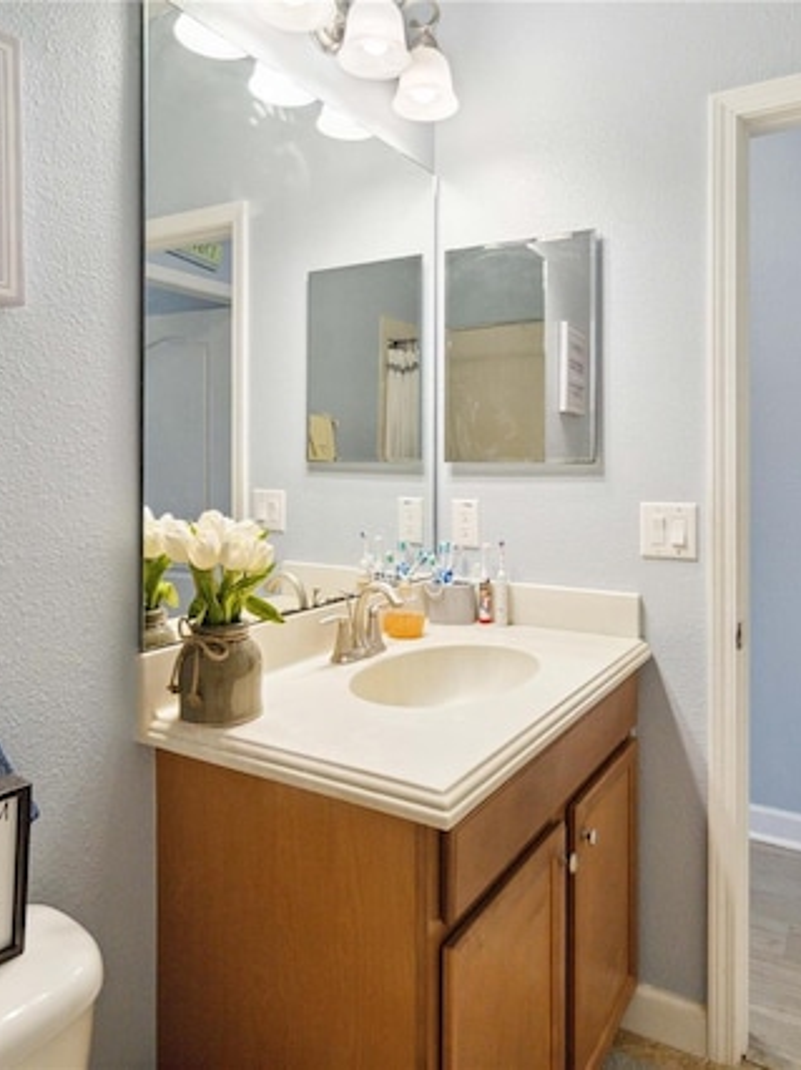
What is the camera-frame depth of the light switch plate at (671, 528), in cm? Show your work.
Edges: (639, 531), (697, 531)
Physical size parallel to the image plane ≈ 12.6 cm
Size in pixels = 697 − 639 = 58 px
Focal length ≈ 780 px
Distance from the camera = focal length × physical size ÷ size in pixels = 780 × 12.6 ÷ 58 = 169.4 cm
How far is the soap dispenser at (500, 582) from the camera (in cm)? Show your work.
Edges: (500, 540), (502, 626)
Physical size parallel to the image plane ≈ 20.5 cm
Size in pixels = √((502 − 500)² + (626 − 540)²) = 86 px
Distance from the camera = focal length × physical size ÷ size in pixels = 780 × 20.5 ÷ 86 = 185.9 cm
